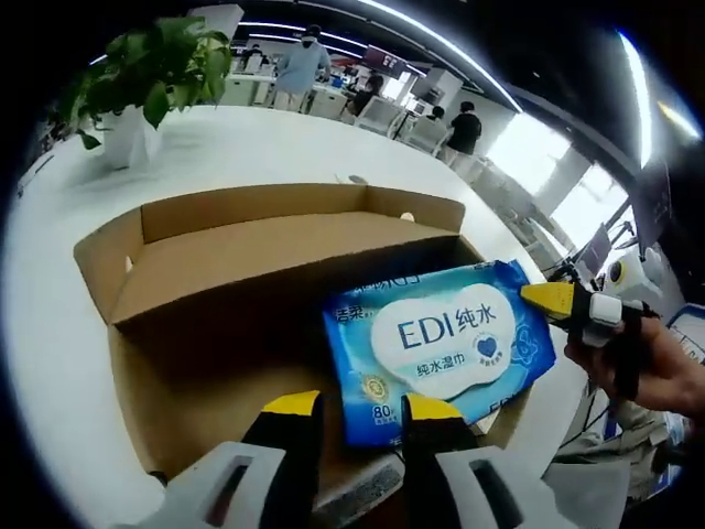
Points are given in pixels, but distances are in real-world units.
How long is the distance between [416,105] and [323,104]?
1.490 metres

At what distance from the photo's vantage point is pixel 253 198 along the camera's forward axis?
0.711ft

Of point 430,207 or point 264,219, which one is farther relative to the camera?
point 430,207

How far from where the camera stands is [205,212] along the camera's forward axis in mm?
185

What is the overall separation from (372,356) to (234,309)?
0.260 feet

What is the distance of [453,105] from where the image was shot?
3.803m

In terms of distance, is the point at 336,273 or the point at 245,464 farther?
the point at 336,273

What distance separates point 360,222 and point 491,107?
5.705m

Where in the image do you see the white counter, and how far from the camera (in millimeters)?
(209, 143), 332 millimeters

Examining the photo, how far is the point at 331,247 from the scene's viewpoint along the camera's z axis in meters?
0.147

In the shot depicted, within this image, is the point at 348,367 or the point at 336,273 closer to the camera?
the point at 348,367

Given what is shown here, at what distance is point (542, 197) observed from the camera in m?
3.056

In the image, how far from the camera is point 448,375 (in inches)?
4.97

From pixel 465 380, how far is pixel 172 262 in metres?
0.199

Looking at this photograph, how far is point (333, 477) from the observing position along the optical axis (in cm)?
10.7

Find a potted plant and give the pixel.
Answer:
(138, 83)

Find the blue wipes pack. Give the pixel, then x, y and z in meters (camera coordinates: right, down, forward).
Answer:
(441, 349), at (0.048, 0.038, 0.133)

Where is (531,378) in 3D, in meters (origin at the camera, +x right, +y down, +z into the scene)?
(0.124, 0.067, 0.128)

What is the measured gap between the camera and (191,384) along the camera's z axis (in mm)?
120

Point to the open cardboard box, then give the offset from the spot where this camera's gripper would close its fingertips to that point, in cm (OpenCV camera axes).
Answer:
(197,331), offset (-8.7, -2.7, -2.2)

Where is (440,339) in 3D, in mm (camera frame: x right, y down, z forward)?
(48, 33, 136)
